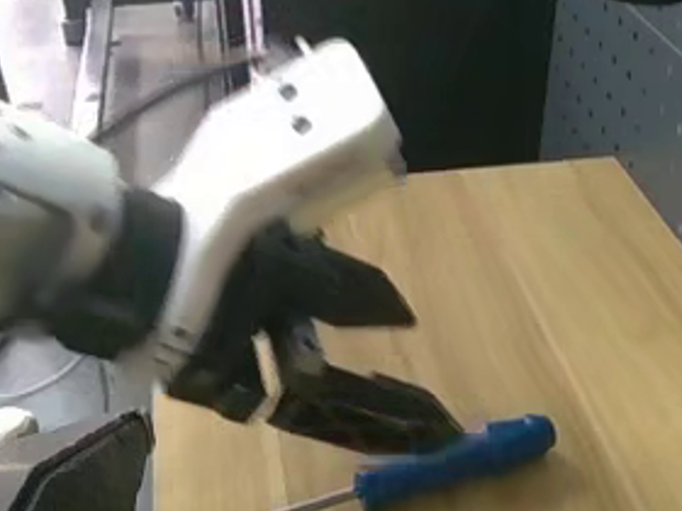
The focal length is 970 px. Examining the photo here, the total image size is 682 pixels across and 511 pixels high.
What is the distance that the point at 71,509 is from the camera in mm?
83

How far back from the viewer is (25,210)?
0.253 metres

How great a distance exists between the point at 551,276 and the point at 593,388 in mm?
88

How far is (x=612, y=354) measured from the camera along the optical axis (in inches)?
17.06

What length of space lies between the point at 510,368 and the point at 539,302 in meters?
0.054

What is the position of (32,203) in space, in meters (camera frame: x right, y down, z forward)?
(-0.079, -0.013, 0.256)

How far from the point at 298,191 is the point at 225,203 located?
0.068 feet

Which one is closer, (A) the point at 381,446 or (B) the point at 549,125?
(A) the point at 381,446

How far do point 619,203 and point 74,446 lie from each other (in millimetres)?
498

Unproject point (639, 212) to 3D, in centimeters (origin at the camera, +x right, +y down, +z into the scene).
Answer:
(16.8, -2.3, 53.6)

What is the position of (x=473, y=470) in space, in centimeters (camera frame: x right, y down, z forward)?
(5.2, 8.4, 36.4)

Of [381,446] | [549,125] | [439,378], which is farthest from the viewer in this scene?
[549,125]

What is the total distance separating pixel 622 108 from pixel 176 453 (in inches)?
13.54

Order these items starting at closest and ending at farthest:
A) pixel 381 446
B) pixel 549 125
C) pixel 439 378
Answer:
pixel 381 446, pixel 439 378, pixel 549 125

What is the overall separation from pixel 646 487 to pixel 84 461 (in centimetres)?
32.0

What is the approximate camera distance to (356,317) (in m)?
0.335

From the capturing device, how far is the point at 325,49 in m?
0.293

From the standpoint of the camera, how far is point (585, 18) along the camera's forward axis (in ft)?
2.045

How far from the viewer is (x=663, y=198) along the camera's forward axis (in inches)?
20.69

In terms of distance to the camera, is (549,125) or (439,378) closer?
(439,378)

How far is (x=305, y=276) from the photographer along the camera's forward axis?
0.303m

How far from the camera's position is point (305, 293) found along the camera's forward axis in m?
0.304
